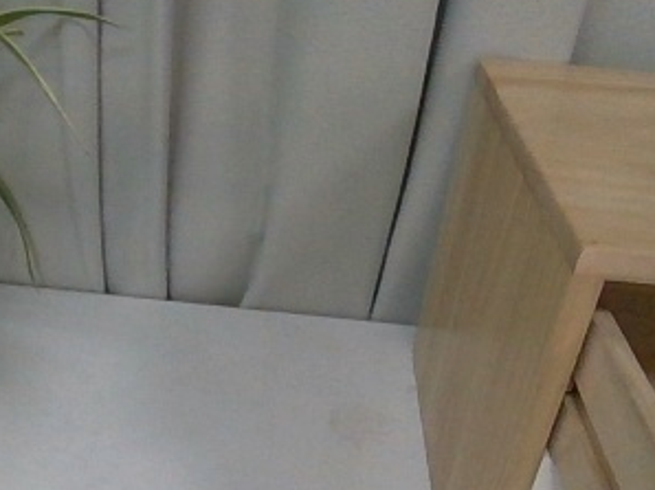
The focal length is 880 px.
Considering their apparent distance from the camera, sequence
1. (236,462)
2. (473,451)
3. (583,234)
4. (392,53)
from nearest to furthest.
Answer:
1. (583,234)
2. (473,451)
3. (236,462)
4. (392,53)

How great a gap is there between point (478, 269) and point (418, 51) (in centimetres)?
15.9

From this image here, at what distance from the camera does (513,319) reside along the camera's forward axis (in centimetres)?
39.8

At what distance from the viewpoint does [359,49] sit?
570 millimetres

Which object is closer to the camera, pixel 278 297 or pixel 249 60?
pixel 249 60

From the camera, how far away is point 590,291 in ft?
1.094

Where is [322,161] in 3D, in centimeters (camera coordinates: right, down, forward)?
(-0.5, -5.5, 60.8)

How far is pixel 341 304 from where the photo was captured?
675mm

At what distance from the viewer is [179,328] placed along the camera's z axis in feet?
2.099

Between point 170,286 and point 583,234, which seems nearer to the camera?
point 583,234

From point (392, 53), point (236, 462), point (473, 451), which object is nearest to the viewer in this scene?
point (473, 451)

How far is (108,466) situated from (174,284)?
0.673 feet

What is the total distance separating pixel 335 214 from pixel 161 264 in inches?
5.33

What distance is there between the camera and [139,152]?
23.83 inches

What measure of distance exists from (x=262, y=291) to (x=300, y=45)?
185 mm

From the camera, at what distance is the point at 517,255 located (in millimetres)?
412

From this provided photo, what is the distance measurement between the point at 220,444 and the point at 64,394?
4.32 inches

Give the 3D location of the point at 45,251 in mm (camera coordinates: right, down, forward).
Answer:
(-213, 4, 648)

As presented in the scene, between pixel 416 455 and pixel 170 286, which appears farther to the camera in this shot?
pixel 170 286

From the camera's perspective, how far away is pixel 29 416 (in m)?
0.523

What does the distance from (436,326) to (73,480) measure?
24.7 cm

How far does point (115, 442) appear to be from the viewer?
1.687 ft

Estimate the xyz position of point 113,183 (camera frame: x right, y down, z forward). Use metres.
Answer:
(-0.152, -0.044, 0.618)
